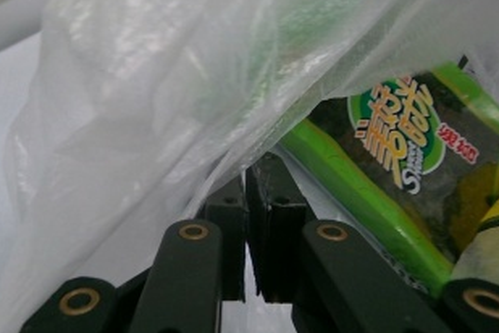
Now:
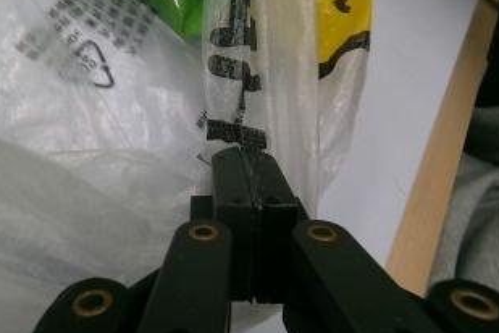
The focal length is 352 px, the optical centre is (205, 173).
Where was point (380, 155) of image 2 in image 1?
out of view
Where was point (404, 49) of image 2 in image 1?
out of view
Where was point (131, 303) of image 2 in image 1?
on the gripper
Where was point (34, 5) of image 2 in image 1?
hidden
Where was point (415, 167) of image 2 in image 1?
out of view
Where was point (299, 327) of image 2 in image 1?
on the gripper
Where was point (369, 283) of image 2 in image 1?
on the gripper
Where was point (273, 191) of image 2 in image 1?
on the gripper
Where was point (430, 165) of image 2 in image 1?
out of view
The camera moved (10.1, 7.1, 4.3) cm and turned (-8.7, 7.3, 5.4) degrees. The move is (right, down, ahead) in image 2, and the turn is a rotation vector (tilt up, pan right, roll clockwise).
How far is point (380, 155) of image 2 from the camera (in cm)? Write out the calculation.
Same point in image 1: out of view, so can't triangulate
Depth ≈ 15.1 cm
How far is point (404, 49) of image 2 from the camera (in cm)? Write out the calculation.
Same point in image 1: out of view, so can't triangulate
Depth ≈ 17.7 cm
